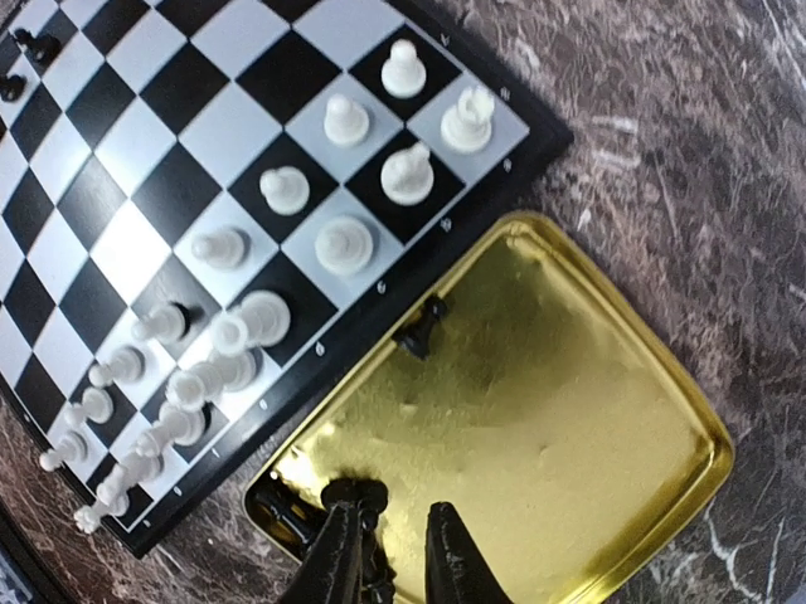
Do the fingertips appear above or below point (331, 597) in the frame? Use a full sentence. In the frame, the fingertips are above point (331, 597).
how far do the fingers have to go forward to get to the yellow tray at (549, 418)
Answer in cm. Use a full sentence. Along the tool axis, the yellow tray at (549, 418) sits beyond the tool tip by 7.0 cm.
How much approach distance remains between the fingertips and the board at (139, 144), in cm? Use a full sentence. Along where the gripper points, the separation between its tips and the board at (139, 144) is 9.9 cm.
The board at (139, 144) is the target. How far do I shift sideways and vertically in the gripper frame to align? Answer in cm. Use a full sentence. The alignment correction needed for the board at (139, 144) in the end effector's frame is 10.4 cm left and 8.2 cm up.
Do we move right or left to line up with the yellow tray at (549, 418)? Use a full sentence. To center on the yellow tray at (549, 418), the arm must translate right.
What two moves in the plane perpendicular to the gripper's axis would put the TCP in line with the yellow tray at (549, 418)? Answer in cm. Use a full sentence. The in-plane displacement from the gripper axis to the yellow tray at (549, 418) amounts to 6.6 cm right and 2.9 cm down.
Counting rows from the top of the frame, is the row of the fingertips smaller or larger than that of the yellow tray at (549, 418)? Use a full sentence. The row number is larger for the fingertips.
